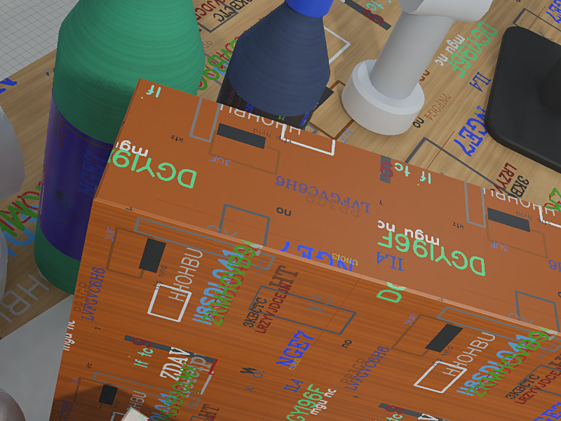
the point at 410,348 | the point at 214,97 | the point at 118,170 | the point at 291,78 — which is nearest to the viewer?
the point at 118,170

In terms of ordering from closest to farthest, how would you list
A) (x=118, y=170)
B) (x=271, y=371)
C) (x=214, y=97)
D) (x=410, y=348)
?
(x=118, y=170) < (x=410, y=348) < (x=271, y=371) < (x=214, y=97)

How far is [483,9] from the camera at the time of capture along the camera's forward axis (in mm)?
619

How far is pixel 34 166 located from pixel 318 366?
36.7 cm

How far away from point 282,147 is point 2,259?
0.284 m

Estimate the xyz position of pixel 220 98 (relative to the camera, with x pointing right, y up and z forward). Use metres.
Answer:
(-0.041, 0.077, 0.525)

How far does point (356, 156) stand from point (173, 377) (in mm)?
107

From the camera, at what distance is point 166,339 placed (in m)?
0.267

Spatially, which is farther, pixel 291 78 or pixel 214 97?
pixel 214 97

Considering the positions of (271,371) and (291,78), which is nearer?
(271,371)

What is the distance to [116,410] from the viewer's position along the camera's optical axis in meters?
0.311

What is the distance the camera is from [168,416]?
1.017 feet

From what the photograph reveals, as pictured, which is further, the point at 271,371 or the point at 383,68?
the point at 383,68

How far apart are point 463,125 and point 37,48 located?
149.5cm

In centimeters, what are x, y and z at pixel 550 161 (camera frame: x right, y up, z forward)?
(26.6, 4.8, 75.3)

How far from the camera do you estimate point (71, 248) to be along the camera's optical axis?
0.473 metres

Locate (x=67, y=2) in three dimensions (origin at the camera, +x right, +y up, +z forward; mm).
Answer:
(-591, 577, 2122)

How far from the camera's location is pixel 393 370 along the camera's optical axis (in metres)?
0.265

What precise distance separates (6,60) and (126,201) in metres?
1.850

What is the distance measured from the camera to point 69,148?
0.412 m

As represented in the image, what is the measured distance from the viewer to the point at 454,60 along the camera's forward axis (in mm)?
828

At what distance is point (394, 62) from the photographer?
66.8 cm
